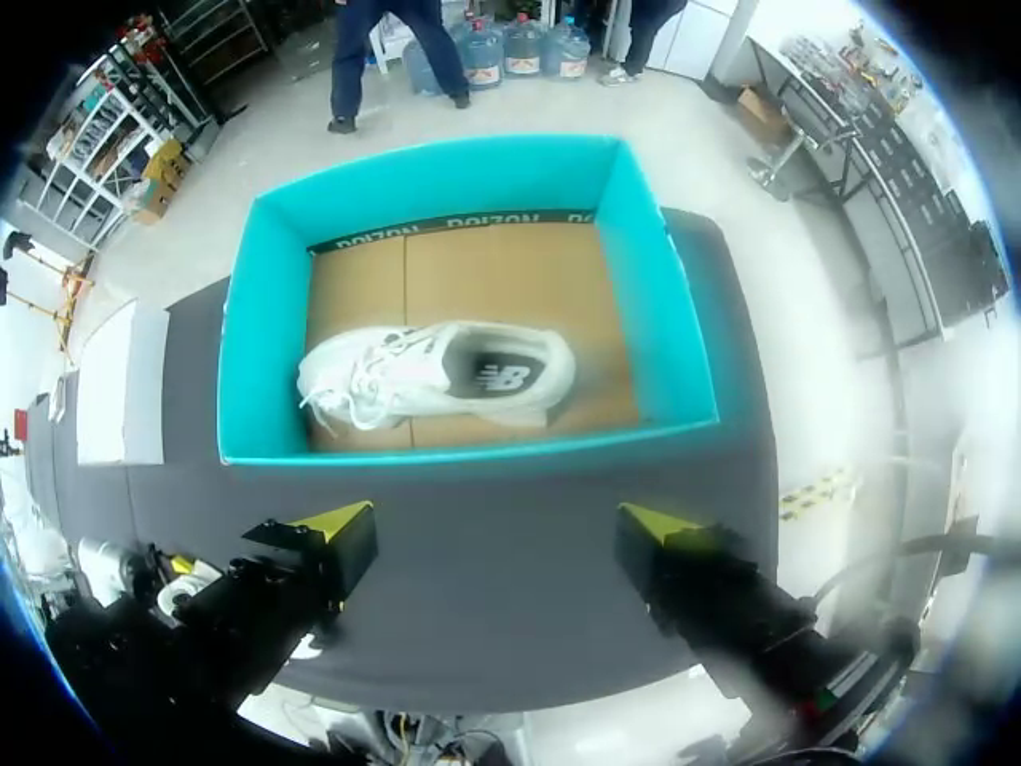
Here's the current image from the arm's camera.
A gripper closing on the shoe at [370, 379] needs an opening of about 0.071 m.
The segment joining the teal shoebox at [473, 182] and the shoe at [370, 379] has a length of 0.234 m.
